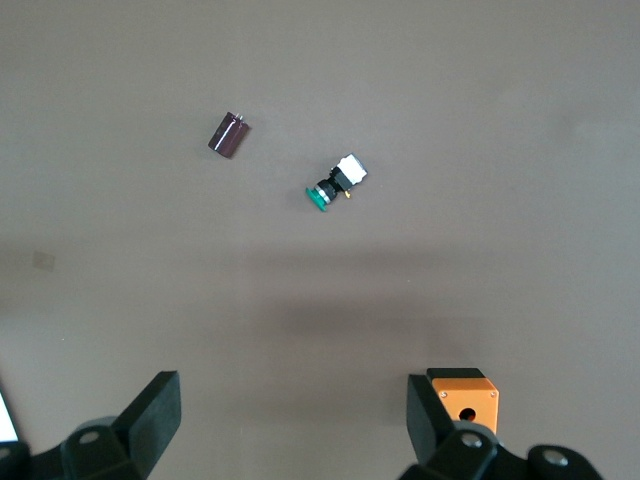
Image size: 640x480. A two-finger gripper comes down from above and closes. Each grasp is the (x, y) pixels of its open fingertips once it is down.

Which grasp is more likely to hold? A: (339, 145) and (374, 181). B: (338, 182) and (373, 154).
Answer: A

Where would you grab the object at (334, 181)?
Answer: [[311, 204], [363, 161]]

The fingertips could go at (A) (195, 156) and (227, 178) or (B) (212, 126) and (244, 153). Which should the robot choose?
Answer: B

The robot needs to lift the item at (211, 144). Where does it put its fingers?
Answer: [[213, 125], [247, 147]]

